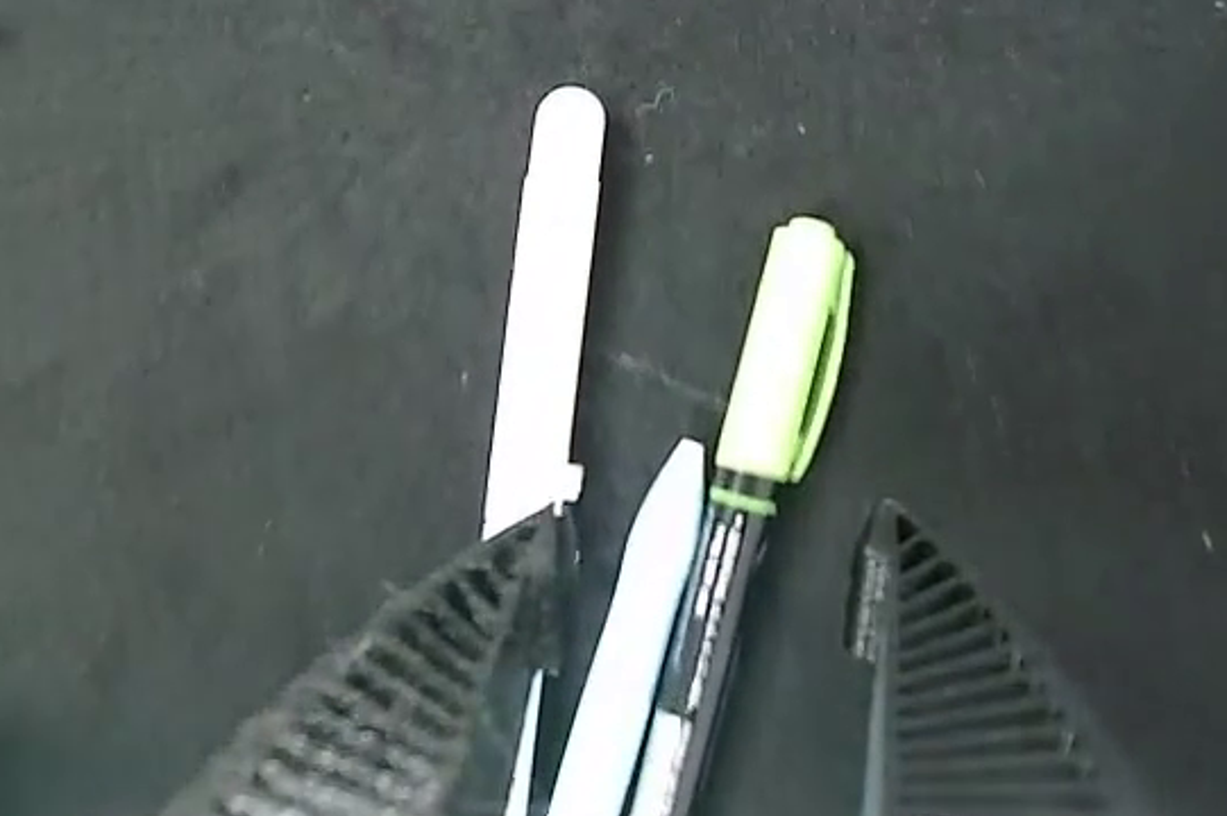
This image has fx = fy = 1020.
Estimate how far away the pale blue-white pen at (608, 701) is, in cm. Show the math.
Real size ≈ 1.2 cm
Edges: (583, 693), (650, 714)
Size in the image = sqrt((650 - 583)^2 + (714 - 693)^2) = 70 px
Distance from the camera = focal length * real size / size in the image = 1020 * 1.2 / 70 = 17.5 cm
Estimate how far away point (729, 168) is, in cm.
17.6
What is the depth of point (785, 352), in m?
0.164
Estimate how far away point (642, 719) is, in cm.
17.0
